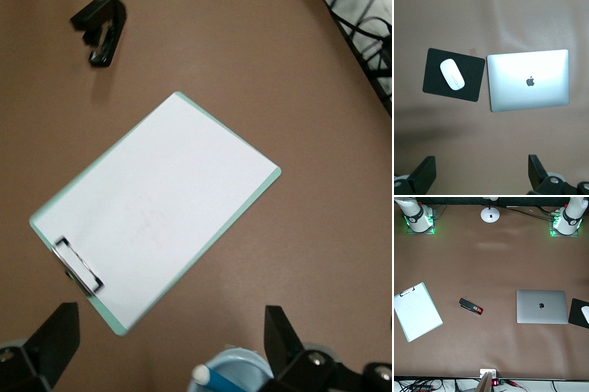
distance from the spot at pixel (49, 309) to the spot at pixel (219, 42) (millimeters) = 497
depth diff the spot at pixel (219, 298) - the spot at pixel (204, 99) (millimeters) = -115
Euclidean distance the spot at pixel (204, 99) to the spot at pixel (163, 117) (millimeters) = 71
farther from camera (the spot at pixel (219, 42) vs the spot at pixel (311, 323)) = spot at pixel (219, 42)
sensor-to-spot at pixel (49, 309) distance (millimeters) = 413
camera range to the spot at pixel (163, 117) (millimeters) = 503
